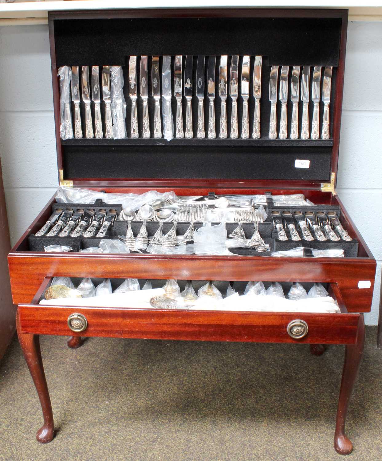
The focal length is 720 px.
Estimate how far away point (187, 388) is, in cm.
199.1
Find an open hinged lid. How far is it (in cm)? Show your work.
Location: (205, 40)
Edges: (53, 96), (341, 96)
Size in the image = 341 - 53 = 288 px
Physical size ≈ 77.2 cm
Distance from the camera = focal length * physical size / size in the image = 720 * 77.2 / 288 = 193.0 cm
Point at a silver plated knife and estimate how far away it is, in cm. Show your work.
Location: (144, 96)
Edges: (143, 56), (145, 139)
Size in the image = sqrt((145 - 143)^2 + (139 - 56)^2) = 83 px
Physical size ≈ 22.5 cm
Distance from the camera = focal length * physical size / size in the image = 720 * 22.5 / 83 = 195.2 cm
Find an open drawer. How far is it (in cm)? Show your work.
Location: (189, 323)
Edges: (21, 318), (357, 328)
Size in the image = sqrt((357 - 21)^2 + (328 - 318)^2) = 336 px
Physical size ≈ 75.3 cm
Distance from the camera = focal length * physical size / size in the image = 720 * 75.3 / 336 = 161.4 cm
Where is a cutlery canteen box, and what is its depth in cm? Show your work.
Location: (202, 179)
Edges: (192, 11), (337, 450)
Size in the image = sqrt((337 - 192)^2 + (450 - 11)^2) = 462 px
Physical size ≈ 121.9 cm
Distance from the camera = focal length * physical size / size in the image = 720 * 121.9 / 462 = 190.0 cm
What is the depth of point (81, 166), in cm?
204.0
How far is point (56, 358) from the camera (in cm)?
212.4
